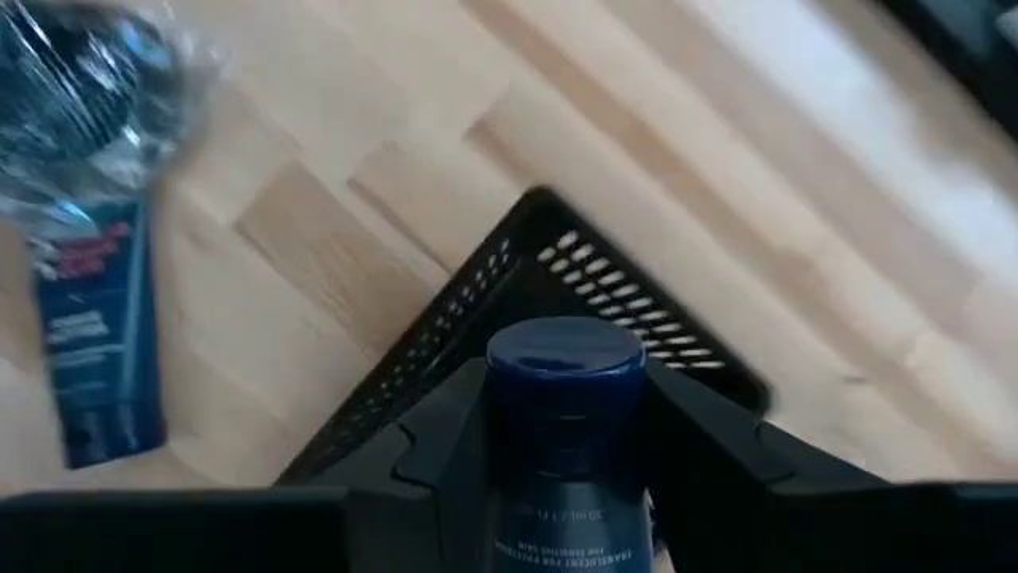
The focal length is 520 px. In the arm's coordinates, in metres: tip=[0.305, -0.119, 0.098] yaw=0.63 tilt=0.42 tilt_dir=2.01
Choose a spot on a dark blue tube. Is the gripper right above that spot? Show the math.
Dark blue tube: at (563, 422)
Where the gripper would land: (568, 375)
Offset right in the picture ~ -0.005 m
Offset up in the picture ~ -0.005 m
Picture right, in the arm's axes = (cos(yaw), sin(yaw)) = (cos(0.63), sin(0.63)) = (0.808, 0.589)
Picture up, in the arm's axes = (-sin(yaw), cos(yaw)) = (-0.589, 0.808)
Move = offset right * picture right + offset up * picture up = -0.005 * (0.808, 0.589) + (-0.005) * (-0.589, 0.808) = (-0.001, -0.007) m
Goal = tip + move = (0.305, -0.119) + (-0.001, -0.007) = (0.304, -0.126) m
Length of the move = sqrt((-0.001)**2 + (-0.007)**2) = 0.007 m
Lined up (within 0.02 m)? 0.007 < 0.02, so yes
